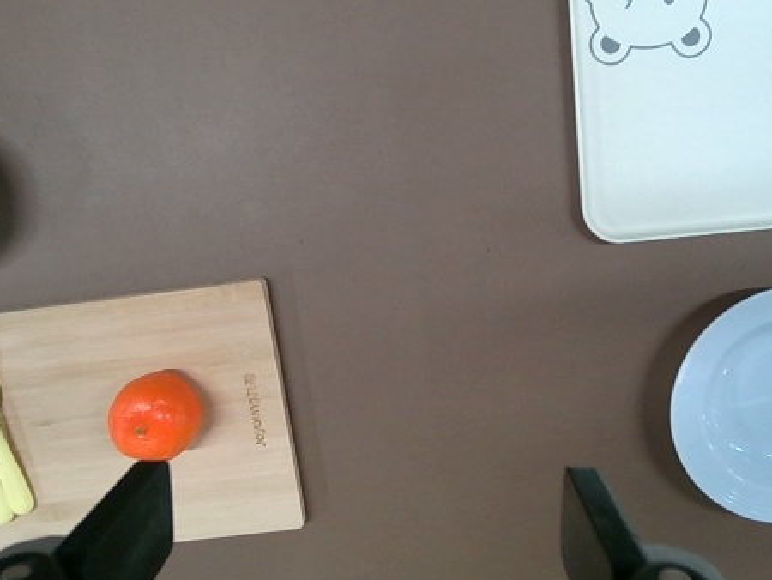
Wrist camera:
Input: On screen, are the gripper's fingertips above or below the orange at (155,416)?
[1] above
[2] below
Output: 2
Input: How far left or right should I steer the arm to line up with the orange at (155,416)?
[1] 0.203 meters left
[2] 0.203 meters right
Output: 1
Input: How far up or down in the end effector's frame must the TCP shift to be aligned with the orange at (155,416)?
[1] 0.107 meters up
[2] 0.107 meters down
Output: 2
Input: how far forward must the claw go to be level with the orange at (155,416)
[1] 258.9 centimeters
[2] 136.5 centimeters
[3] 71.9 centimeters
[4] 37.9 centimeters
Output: 4
